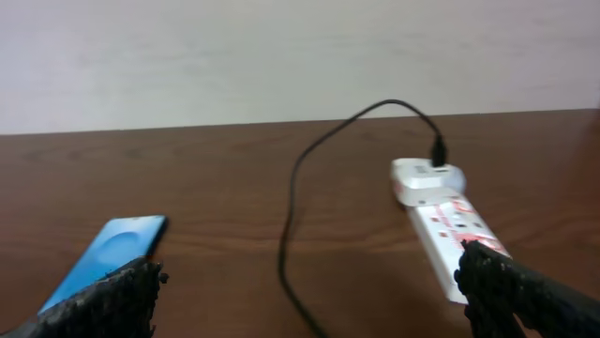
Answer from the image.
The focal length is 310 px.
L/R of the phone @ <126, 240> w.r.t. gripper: left
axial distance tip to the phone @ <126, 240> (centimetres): 20.0
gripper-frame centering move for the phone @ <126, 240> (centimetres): left by 19.2; down by 14.3
